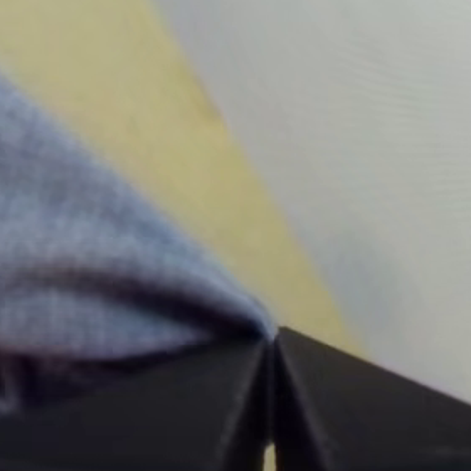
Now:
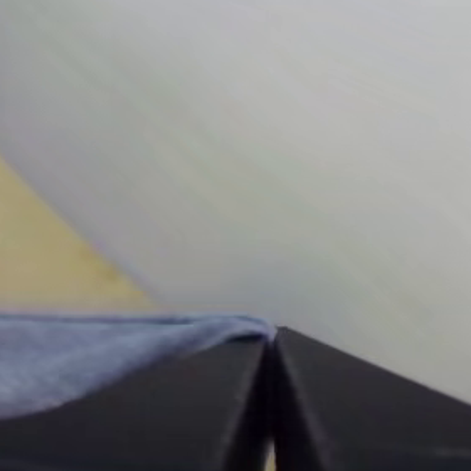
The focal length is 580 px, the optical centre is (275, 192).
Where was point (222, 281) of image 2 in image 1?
[338, 178]
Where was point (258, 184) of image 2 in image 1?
[432, 67]
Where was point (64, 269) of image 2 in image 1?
[152, 78]
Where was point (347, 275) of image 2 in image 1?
out of view
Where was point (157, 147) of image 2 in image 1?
out of view
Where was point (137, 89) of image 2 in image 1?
out of view
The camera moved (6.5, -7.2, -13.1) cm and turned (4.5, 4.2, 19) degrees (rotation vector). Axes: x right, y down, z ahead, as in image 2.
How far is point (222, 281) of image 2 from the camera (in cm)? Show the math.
Match in image 1: (338, 178)
Lens distortion: small
Corrected for the turn = (338, 178) rotated by (-4.5, -4.2, -19) degrees = (296, 210)
Shift in x = 296 - 222 = 74 px
Pixels from centre = 296 - 275 = 21 px
Depth = (focal length * move right - pixels from centre * move ahead) / shift = (580 * 6.5 - 21 * (-13.1)) / 74 = (3770 - (-275.1)) / 74 = 4045.1 / 74 = 54.7 cm
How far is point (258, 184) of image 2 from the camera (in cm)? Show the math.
Match in image 1: (432, 67)
Lens distortion: too large to triangulate
Depth by eye ~ 51.6 cm
